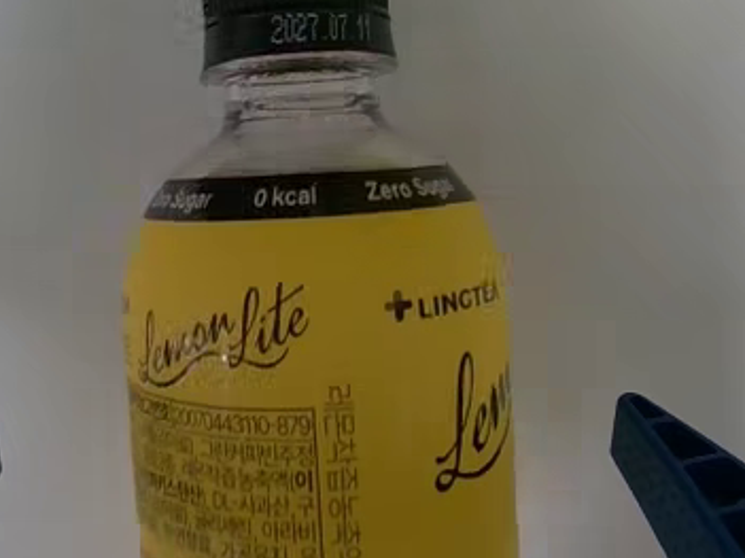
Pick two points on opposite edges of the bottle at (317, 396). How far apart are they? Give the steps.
Physical size ≈ 5.8 cm
Edge pixels: (130, 406), (510, 387)
Apparent size = √((510 - 130)² + (406 - 387)²) = 380 px
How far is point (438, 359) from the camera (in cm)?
11.4
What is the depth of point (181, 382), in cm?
11.7
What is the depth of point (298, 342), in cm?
11.0
